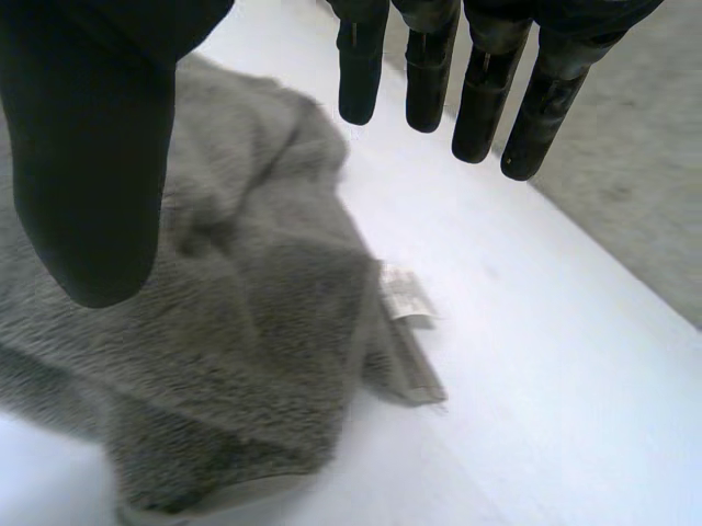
the spot at (208, 50) to the small white label seen at (405, 294) straight line - 0.367 m
camera depth of the small white label seen at (405, 294) - 0.333 m
the spot at (596, 198) camera distance - 0.639 m
the spot at (655, 319)-the spot at (422, 338) closer to camera - the spot at (422, 338)
distance camera to the spot at (332, 103) - 0.537 m
camera-to-spot at (681, 166) distance - 0.568 m
sensor-to-spot at (208, 50) distance - 0.488 m
straight-line distance the spot at (332, 103) to the spot at (655, 319) - 0.495 m
